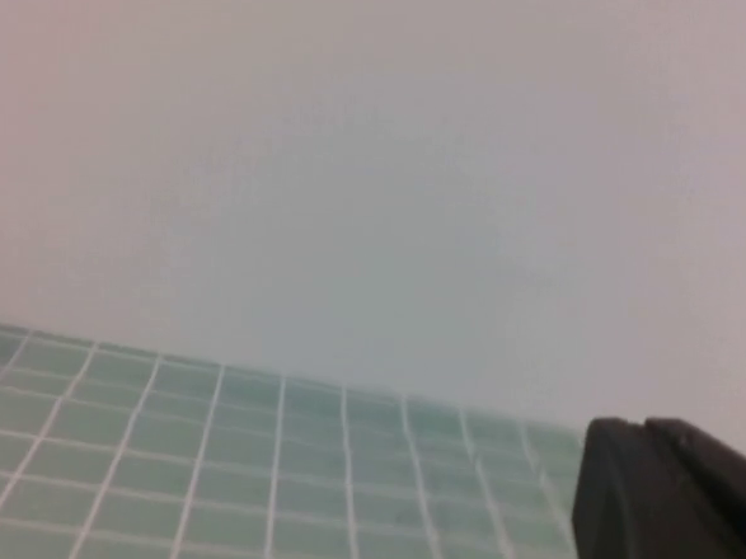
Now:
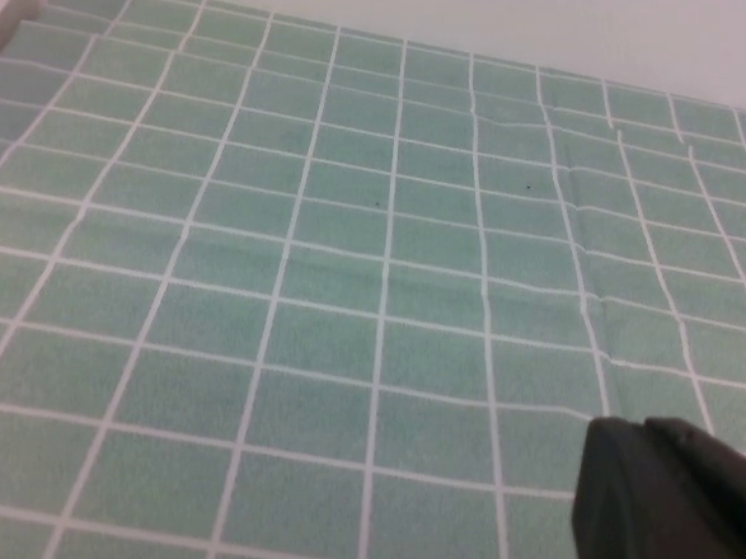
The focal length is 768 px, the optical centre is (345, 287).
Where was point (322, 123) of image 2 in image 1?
[202, 464]
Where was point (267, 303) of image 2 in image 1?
out of view
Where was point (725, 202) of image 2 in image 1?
hidden
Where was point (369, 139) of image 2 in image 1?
[248, 477]
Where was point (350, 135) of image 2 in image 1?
[229, 474]
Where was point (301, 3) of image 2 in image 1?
[188, 345]
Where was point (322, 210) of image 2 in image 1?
[199, 558]
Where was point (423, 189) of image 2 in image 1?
[300, 529]
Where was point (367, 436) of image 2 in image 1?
out of view
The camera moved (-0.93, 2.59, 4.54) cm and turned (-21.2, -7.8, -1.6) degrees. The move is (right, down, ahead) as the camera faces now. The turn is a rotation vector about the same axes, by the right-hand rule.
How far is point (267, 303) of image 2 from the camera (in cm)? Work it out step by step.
Match in image 1: out of view, so can't triangulate
Depth by eye ≈ 38.2 cm
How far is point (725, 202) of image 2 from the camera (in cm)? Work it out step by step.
Match in image 1: hidden, so can't triangulate
Depth by eye ≈ 52.4 cm
